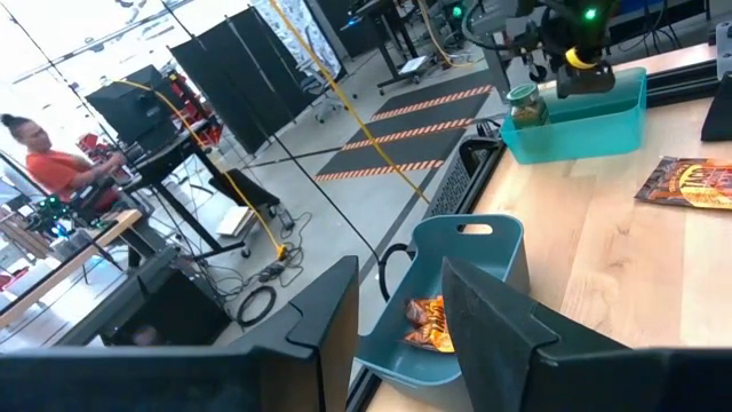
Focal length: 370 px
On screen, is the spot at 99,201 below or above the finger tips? above
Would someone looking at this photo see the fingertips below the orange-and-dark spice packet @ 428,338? no
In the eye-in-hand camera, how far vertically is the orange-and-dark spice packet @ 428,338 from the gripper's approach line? 214 mm down
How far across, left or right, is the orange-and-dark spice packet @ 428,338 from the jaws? 54 mm to the right
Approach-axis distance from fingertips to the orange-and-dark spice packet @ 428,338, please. 235 mm
